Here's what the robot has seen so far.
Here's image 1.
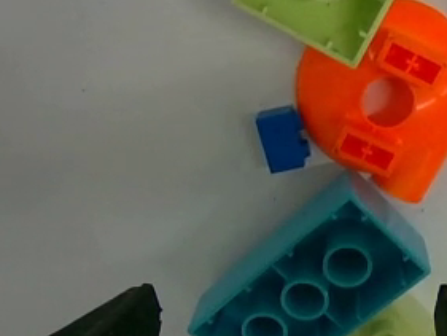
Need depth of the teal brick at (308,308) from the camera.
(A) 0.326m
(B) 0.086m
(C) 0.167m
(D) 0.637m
(C)
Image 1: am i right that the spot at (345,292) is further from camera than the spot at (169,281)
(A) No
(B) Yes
(A)
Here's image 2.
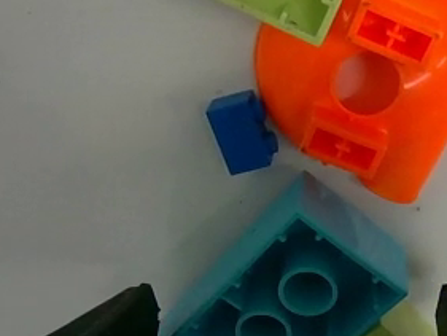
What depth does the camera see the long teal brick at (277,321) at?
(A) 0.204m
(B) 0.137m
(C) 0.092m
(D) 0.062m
(B)
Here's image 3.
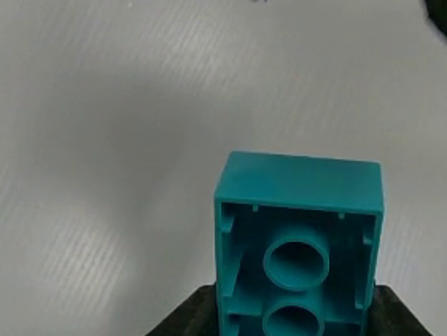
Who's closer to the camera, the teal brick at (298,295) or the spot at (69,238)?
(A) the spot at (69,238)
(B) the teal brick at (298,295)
(B)
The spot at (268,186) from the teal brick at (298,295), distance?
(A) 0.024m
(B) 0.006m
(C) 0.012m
(A)
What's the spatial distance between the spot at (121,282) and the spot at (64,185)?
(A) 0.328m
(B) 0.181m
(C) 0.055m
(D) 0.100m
(C)
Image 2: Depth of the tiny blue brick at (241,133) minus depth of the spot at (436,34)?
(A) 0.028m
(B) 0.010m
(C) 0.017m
(A)
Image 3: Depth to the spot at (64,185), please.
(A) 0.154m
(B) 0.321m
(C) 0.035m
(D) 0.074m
(B)
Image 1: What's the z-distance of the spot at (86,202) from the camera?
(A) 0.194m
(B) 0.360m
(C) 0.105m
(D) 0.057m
(A)
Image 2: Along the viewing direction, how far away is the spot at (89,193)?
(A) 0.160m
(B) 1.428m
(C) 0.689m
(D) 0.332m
(A)
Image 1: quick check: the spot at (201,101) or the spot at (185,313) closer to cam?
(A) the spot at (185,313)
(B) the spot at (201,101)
(B)
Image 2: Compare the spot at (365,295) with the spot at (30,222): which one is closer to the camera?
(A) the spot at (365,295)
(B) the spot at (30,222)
(A)
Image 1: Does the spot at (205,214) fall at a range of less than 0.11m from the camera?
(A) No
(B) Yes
(A)
